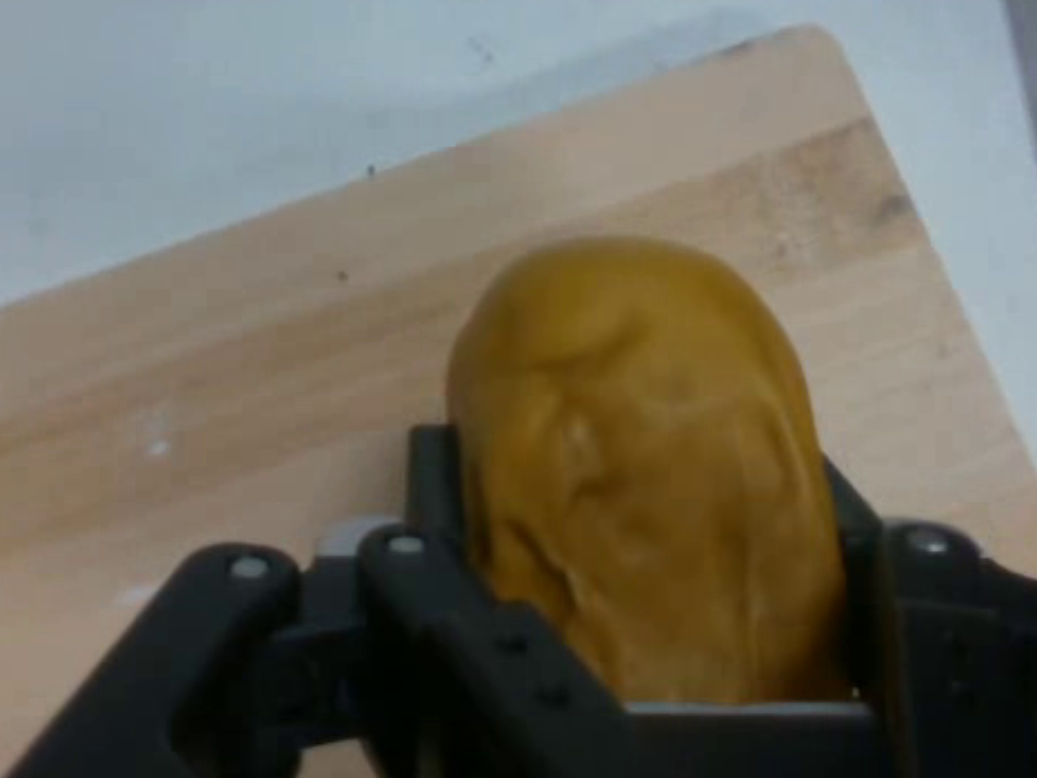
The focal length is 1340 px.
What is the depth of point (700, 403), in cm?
14.8
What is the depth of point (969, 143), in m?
0.267
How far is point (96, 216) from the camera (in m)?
0.262
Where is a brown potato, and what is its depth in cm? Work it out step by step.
Location: (647, 467)
Edge pixels: (464, 507), (820, 453)
Span in the image = √((820 - 464)² + (507 - 453)²) = 360 px
Actual span ≈ 4.0 cm
Distance = focal length × actual span / span in the image = 1340 × 4.0 / 360 = 14.9 cm
